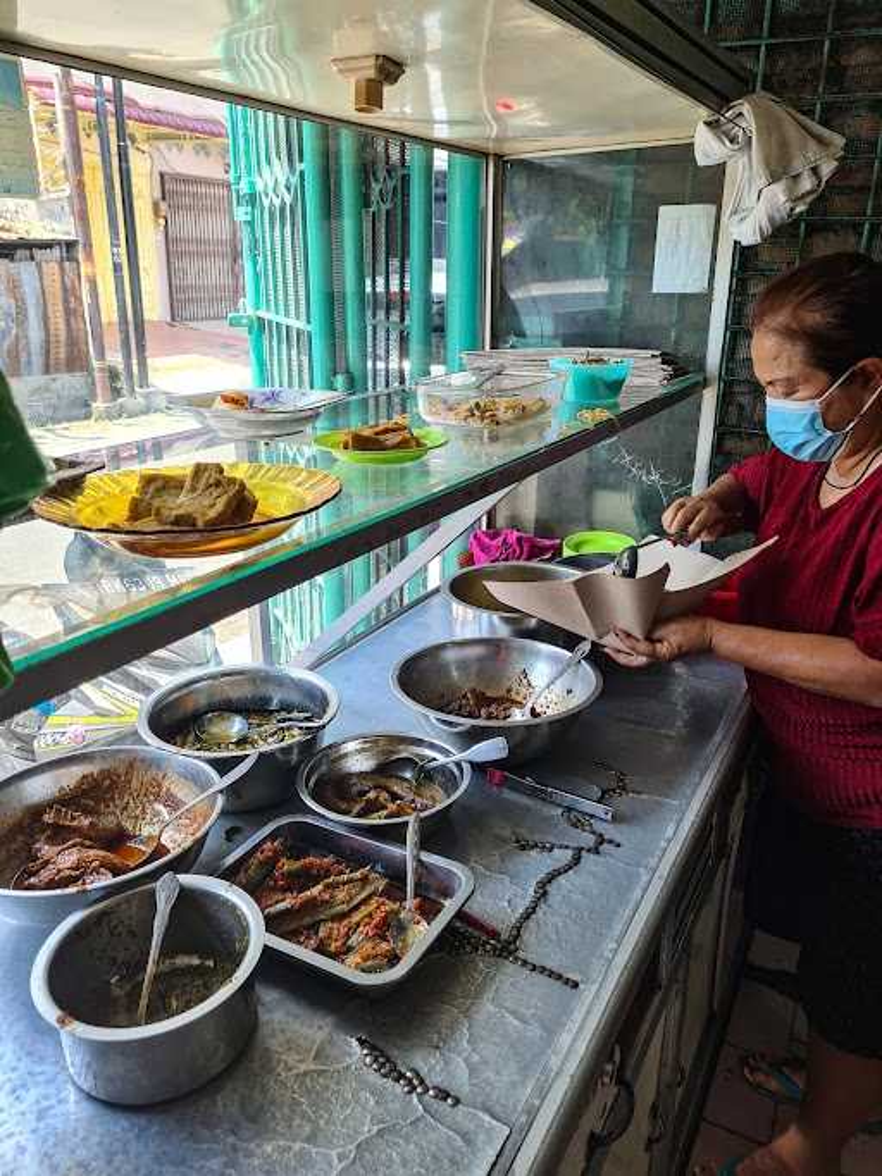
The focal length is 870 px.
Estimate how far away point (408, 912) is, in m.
1.144
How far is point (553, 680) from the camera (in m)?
1.720
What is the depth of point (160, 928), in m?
1.004
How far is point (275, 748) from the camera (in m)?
1.478
